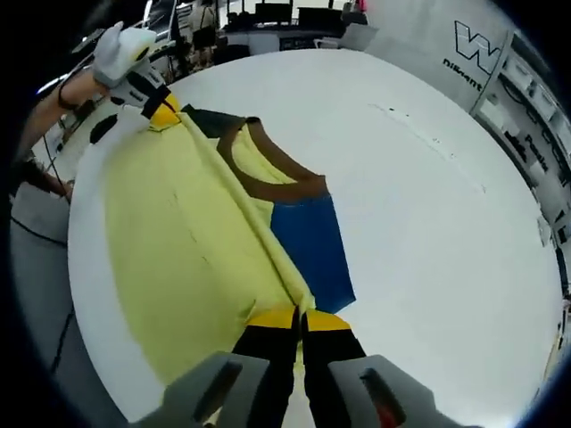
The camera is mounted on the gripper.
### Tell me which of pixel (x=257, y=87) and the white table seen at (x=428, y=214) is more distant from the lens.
pixel (x=257, y=87)

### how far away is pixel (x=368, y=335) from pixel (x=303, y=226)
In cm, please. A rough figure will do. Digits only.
10

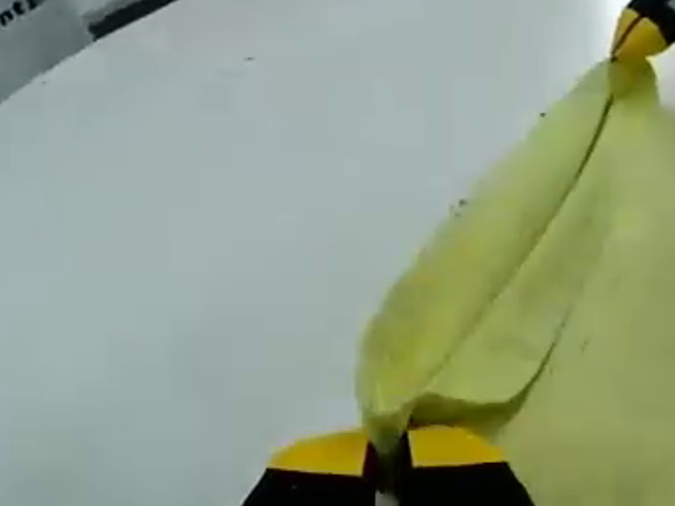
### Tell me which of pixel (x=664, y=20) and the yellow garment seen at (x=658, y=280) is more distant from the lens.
pixel (x=664, y=20)

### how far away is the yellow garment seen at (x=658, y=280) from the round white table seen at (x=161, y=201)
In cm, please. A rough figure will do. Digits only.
29

